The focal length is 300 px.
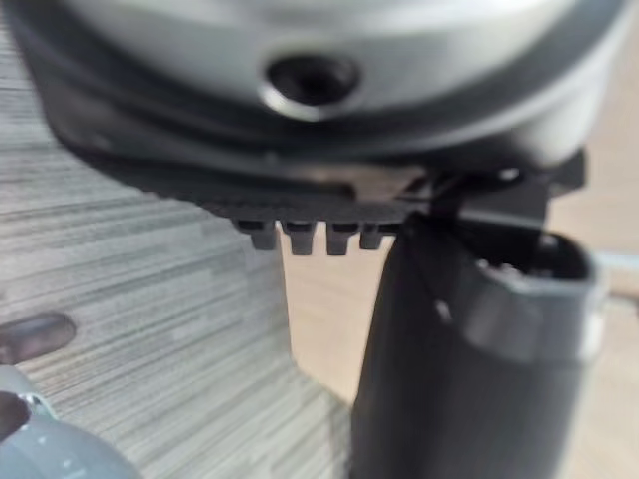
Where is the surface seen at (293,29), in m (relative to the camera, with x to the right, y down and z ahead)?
(-0.005, -0.030, 0.039)

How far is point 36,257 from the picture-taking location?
1.484 ft

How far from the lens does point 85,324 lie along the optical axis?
20.38 inches

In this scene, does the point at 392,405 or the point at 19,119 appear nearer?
the point at 392,405

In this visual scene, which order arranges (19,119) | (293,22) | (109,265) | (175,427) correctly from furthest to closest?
(175,427), (109,265), (19,119), (293,22)

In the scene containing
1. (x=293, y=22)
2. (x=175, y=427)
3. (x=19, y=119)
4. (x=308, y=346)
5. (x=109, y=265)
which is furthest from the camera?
(x=308, y=346)

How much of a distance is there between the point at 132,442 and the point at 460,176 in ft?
2.73

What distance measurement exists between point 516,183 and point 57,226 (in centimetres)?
62.1

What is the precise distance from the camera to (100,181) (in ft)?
1.61

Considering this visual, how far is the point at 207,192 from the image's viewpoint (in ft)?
0.20

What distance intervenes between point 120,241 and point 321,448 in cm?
112.3

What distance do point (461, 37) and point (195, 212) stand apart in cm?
66.0

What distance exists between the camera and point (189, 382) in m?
0.70

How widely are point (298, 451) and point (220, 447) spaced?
1.299 feet

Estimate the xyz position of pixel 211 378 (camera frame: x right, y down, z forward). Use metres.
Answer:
(-0.304, 0.303, 0.746)

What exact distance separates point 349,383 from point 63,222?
75.0 cm

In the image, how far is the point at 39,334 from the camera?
0.47 m

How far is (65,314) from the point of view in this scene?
1.621ft

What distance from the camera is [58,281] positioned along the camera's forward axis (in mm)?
478

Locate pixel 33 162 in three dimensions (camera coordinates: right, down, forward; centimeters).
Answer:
(-43.8, -14.0, 42.8)

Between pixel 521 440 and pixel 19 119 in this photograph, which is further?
pixel 19 119

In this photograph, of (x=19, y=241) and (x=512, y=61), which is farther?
(x=19, y=241)

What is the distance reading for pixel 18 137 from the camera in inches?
16.13
